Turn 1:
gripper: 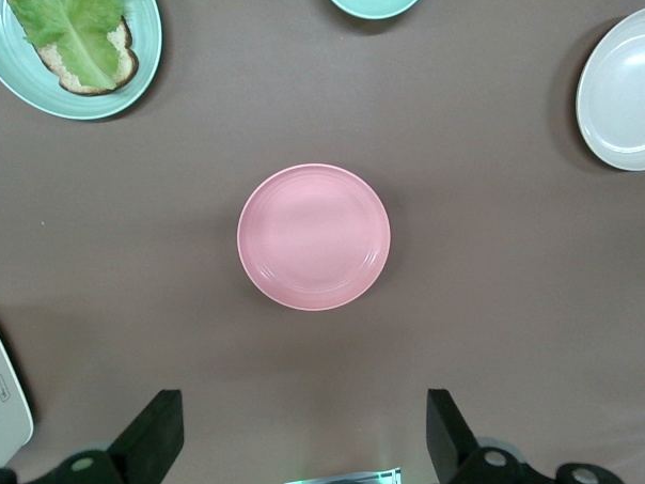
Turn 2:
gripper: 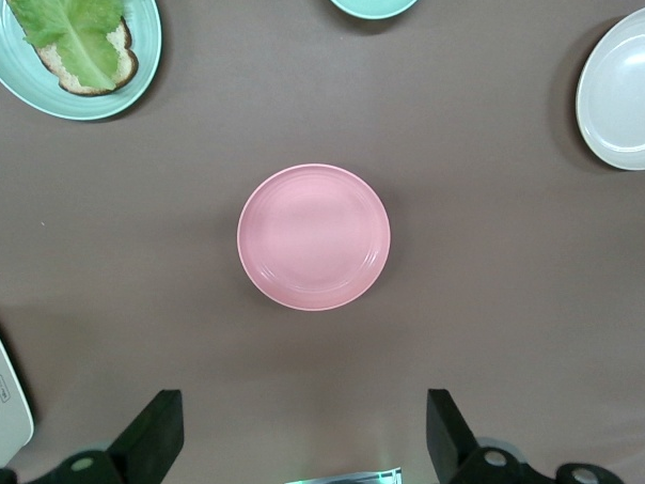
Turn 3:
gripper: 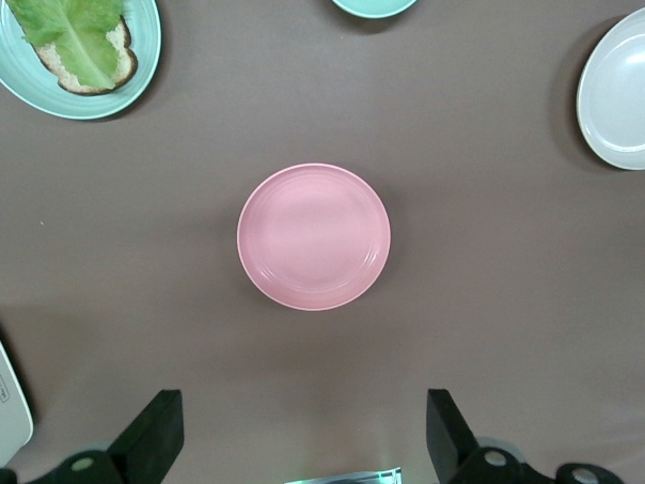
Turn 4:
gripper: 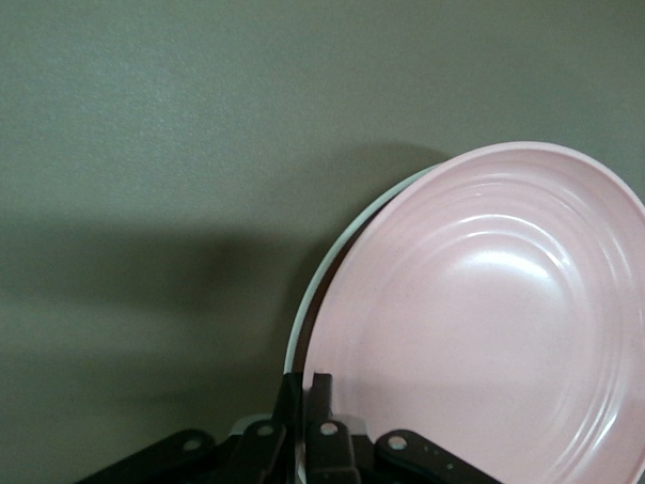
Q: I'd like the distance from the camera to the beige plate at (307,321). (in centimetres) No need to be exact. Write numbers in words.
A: sixteen centimetres
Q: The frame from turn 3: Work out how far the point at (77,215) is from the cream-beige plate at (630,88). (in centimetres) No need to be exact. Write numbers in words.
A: seventy-three centimetres
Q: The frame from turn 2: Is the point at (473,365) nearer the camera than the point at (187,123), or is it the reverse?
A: the point at (187,123)
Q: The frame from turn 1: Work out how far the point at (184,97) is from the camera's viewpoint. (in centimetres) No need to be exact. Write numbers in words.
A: fifty centimetres
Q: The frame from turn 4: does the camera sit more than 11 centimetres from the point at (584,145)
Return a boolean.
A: true
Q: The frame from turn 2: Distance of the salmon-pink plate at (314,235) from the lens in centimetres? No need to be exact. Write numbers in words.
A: fifty-six centimetres
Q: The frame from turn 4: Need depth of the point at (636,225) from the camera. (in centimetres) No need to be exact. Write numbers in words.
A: eighteen centimetres
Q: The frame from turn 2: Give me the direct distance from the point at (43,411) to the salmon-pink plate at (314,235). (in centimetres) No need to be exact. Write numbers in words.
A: forty-eight centimetres
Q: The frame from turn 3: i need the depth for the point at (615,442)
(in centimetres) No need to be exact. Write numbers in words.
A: sixty-nine centimetres
